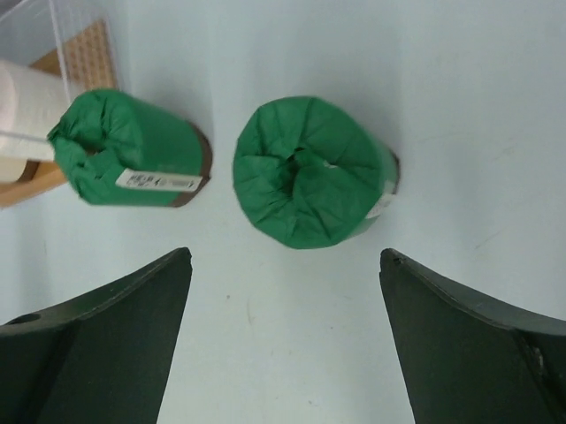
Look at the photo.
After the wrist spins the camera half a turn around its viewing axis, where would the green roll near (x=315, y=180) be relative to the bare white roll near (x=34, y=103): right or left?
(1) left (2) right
(1)
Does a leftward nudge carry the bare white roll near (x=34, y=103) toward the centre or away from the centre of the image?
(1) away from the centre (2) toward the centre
(1)
